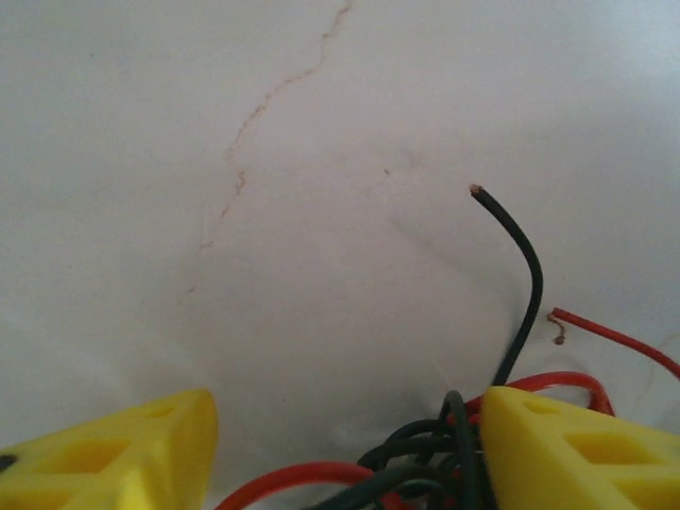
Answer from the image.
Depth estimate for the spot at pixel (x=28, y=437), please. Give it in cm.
9.3 centimeters or so.
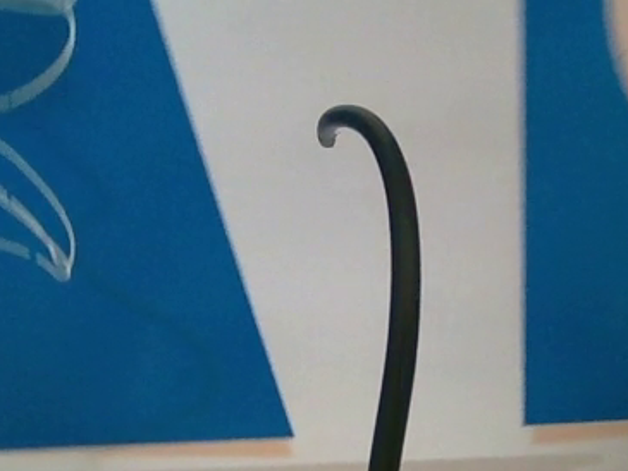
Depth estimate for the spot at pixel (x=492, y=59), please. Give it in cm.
23.6 centimeters or so.
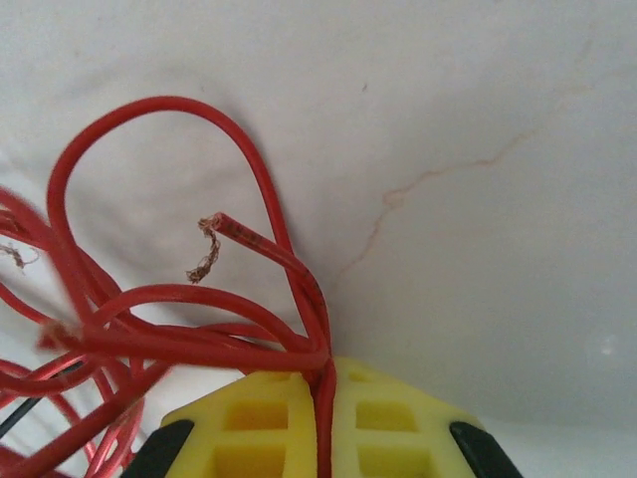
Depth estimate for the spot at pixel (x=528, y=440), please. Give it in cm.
8.6 centimeters or so.
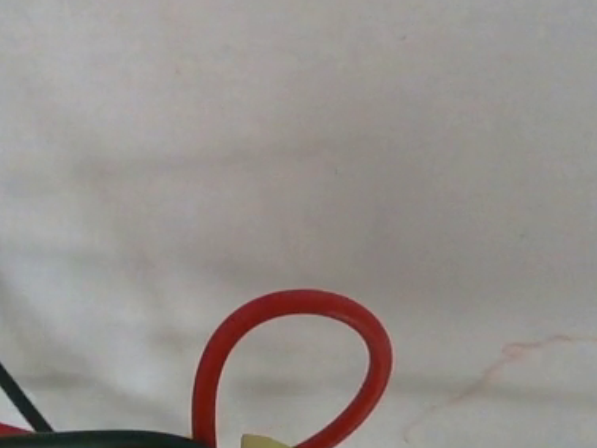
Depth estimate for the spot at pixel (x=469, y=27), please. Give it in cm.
12.6 centimeters or so.
